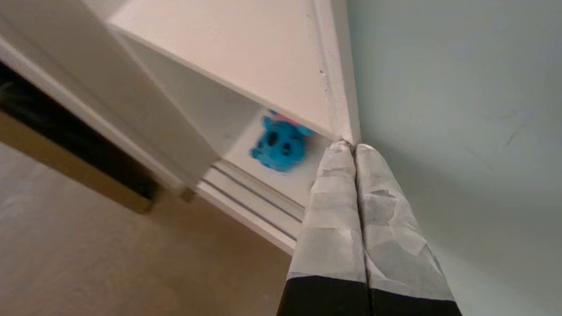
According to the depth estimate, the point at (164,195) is 1.095 metres from the camera.
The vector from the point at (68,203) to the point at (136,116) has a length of 0.573 metres.
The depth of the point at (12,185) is 1.240 metres.
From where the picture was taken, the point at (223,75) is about 0.465 metres away.
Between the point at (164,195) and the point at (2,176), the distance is 0.591 metres.
